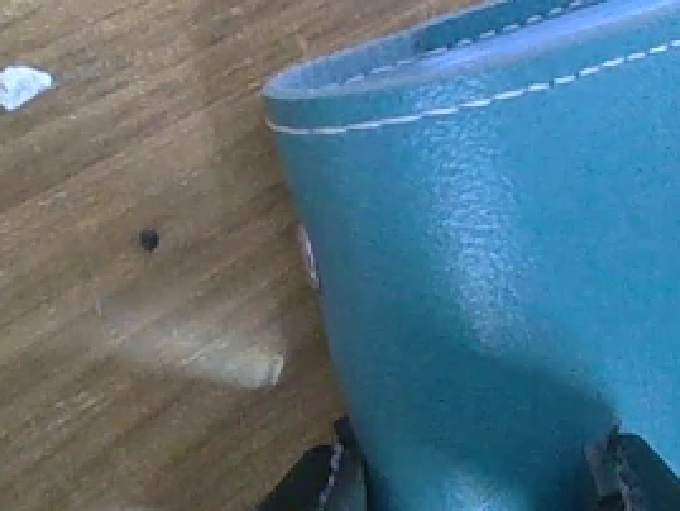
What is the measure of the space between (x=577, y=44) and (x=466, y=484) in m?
0.039

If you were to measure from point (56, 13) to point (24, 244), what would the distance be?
0.061 ft

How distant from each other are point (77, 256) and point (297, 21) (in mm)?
28

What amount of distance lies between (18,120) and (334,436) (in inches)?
1.66

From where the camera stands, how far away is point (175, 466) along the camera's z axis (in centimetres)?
9.3

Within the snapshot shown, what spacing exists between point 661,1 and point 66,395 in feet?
0.210

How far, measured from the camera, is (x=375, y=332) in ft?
0.274

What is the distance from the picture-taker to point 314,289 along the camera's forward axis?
96 millimetres

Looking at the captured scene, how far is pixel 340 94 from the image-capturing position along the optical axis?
3.01 inches

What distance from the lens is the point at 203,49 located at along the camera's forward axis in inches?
3.42

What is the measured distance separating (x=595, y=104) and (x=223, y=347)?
40mm

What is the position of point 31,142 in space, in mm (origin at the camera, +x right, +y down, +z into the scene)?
(-24, -9, 82)

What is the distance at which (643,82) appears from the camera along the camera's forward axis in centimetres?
8.6

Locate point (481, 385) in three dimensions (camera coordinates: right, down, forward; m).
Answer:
(0.012, 0.011, 0.085)

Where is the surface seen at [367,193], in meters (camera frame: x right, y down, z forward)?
(0.002, -0.005, 0.079)

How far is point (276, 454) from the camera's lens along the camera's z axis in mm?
98

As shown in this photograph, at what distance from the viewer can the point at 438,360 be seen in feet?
0.274

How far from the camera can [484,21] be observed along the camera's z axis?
97 millimetres
